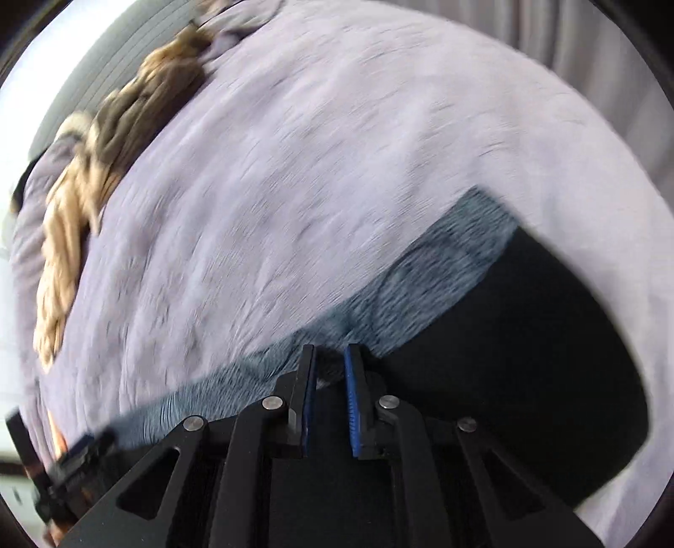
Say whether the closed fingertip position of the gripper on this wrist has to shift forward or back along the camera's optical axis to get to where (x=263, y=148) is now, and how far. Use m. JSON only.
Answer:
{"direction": "forward", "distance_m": 0.043}

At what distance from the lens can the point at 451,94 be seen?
129mm

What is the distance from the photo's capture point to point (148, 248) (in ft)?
0.655

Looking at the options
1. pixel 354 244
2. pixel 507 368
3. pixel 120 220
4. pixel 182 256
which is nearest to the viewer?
pixel 507 368

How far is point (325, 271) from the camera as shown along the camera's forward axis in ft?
0.443

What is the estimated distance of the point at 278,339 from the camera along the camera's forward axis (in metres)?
0.137

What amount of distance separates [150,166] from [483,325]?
1.288ft

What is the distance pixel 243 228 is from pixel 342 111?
0.110m

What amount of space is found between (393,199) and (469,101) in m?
0.102

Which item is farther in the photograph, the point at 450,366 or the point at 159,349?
the point at 159,349

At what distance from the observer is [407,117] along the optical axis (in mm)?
137

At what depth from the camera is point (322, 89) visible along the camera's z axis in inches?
6.70

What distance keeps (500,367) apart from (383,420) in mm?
58

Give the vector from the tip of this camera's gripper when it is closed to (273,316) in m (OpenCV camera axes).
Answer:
(-0.031, -0.021, 0.011)

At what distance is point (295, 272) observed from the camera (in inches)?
5.52

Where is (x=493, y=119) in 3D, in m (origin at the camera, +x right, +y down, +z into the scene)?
(0.107, -0.109, 0.116)

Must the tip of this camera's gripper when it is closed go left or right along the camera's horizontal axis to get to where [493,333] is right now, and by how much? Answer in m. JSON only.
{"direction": "right", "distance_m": 0.067}

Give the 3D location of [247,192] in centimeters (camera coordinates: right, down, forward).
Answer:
(-5.6, -6.7, 16.8)

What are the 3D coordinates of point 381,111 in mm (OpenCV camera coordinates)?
(37, -121, 146)

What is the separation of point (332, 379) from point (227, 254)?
0.347 feet

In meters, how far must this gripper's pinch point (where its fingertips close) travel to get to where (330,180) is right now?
0.102

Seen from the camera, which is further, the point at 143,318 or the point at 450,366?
the point at 143,318

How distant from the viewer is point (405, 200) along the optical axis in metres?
0.126

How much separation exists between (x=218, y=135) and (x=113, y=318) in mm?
214

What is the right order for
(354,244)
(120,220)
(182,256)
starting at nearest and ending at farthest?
(354,244), (182,256), (120,220)

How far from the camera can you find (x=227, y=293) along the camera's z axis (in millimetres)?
155

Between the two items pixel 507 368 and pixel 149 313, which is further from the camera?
pixel 149 313
